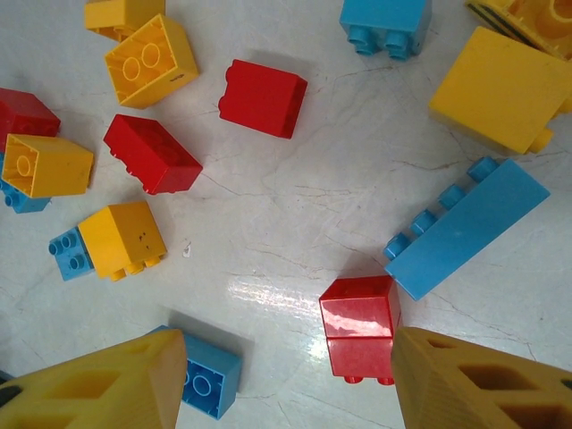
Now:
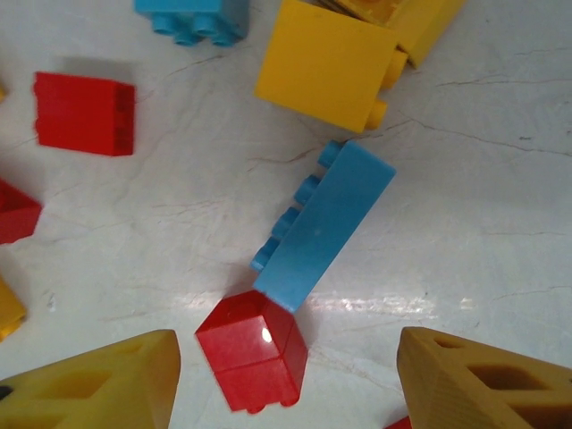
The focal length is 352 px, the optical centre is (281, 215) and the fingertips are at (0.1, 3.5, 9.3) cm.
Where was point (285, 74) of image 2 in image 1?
[464, 91]
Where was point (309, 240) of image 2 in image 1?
[448, 239]
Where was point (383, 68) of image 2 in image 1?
[561, 99]
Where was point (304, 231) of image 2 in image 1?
[445, 231]
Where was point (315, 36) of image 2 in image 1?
[501, 63]
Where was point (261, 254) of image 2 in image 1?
[395, 244]
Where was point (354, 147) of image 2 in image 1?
[513, 165]
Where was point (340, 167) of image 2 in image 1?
[494, 181]
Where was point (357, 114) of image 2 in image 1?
[523, 137]
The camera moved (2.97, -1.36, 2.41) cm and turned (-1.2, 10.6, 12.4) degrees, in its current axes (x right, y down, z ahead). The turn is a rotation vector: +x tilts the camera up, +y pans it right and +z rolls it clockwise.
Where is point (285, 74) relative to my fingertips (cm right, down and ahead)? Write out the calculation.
Same point in image 1: (464, 91)
Lens distortion: small
With the camera's turn undone = (464, 91) rotated by (1.2, -10.6, -12.4) degrees = (360, 64)
Disparity in x = 360 - 285 = 75 px
Pixels from centre = 360 - 281 = 79 px
Depth = (focal length × move right - pixels from centre × move ahead) / disparity = (352 × 2.97 - 79 × 2.41) / 75 = (1045.44 - 190.39) / 75 = 855.05 / 75 = 11.4 cm
Right of the camera = (x - centre x) × depth / focal length = (285 - 281) × 11.4 / 352 = 0.1 cm
Down from the camera = (y - centre y) × depth / focal length = (74 - 215) × 11.4 / 352 = -4.6 cm
From the fingertips = (right, down, depth) - fingertips = (0.1, -4.6, 11.4) - (0.1, 3.5, 9.3) = (0.0, -8.1, 2.1) cm
Between the fingers? no
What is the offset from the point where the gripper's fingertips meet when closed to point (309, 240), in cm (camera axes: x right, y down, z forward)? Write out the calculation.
Same point in image 1: (448, 239)
Lens distortion: small
With the camera's turn undone = (448, 239) rotated by (1.2, -10.6, -12.4) degrees = (375, 203)
Disparity in x = 375 - 309 = 66 px
Pixels from centre = 375 - 281 = 94 px
Depth = (focal length × move right - pixels from centre × move ahead) / disparity = (352 × 2.97 - 94 × 2.41) / 66 = (1045.44 - 226.54) / 66 = 818.9 / 66 = 12.4 cm
Right of the camera = (x - centre x) × depth / focal length = (309 - 281) × 12.4 / 352 = 1.0 cm
Down from the camera = (y - centre y) × depth / focal length = (240 - 215) × 12.4 / 352 = 0.9 cm
From the fingertips = (right, down, depth) - fingertips = (1.0, 0.9, 12.4) - (0.1, 3.5, 9.3) = (0.9, -2.6, 3.1) cm
Between the fingers? no
